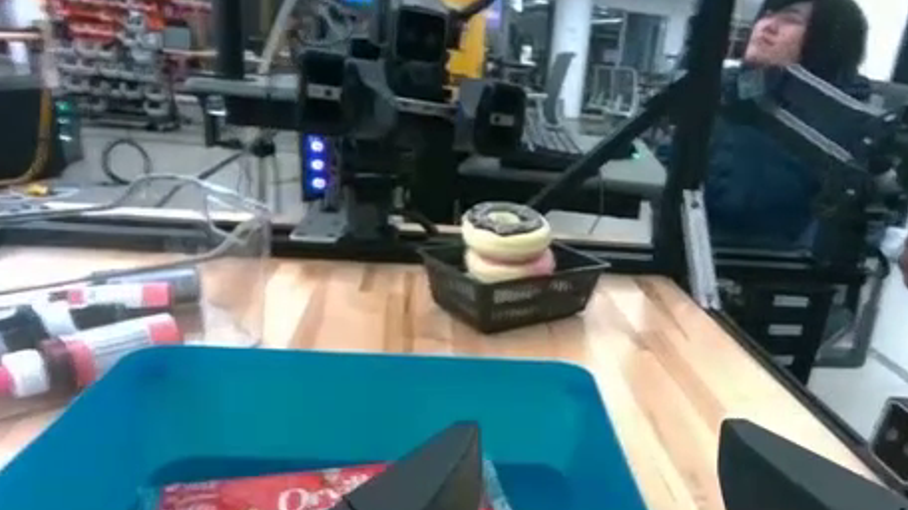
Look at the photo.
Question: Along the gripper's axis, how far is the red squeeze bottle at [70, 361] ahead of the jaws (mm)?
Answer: 279 mm

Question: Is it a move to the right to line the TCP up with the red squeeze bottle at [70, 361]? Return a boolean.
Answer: false

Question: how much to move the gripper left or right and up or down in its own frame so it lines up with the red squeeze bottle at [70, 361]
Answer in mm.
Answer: left 316 mm; down 103 mm

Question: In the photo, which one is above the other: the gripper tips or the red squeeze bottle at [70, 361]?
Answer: the red squeeze bottle at [70, 361]

